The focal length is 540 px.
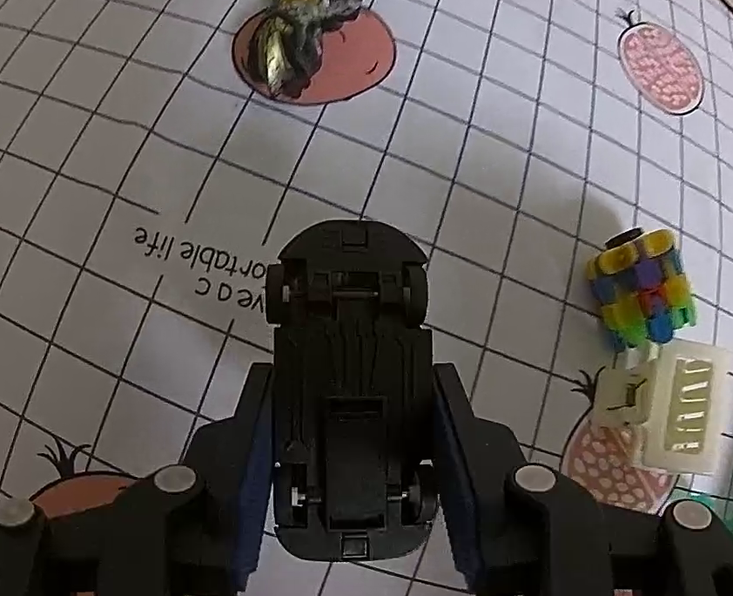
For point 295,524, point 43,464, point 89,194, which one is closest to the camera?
point 295,524

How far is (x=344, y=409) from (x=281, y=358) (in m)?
0.017

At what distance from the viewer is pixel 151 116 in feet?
0.626

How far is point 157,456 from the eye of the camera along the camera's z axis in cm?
16.5

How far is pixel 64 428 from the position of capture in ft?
0.524

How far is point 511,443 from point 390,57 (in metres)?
0.182

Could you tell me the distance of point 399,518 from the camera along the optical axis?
0.108m

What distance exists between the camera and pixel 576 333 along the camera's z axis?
0.666 ft

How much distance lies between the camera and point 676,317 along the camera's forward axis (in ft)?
0.597

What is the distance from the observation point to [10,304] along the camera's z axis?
0.540ft

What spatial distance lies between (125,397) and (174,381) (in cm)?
1.8

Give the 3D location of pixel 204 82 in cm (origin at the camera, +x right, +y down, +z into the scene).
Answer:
(-6.6, -8.7, 19.8)

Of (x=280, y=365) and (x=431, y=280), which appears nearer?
(x=280, y=365)

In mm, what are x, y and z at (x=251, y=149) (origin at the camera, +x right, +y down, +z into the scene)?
(-44, -56, 195)

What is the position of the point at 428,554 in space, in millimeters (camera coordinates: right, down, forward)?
(22, 91, 173)

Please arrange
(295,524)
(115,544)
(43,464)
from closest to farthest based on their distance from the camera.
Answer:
(115,544)
(295,524)
(43,464)

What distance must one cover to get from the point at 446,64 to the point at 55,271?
0.185m

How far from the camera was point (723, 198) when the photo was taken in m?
0.239

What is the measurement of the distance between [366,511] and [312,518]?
1.1 cm

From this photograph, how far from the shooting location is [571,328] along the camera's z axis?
20.3 centimetres

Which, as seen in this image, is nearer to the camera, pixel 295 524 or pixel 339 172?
pixel 295 524

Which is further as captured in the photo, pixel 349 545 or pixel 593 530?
pixel 349 545

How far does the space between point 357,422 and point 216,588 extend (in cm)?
4.7
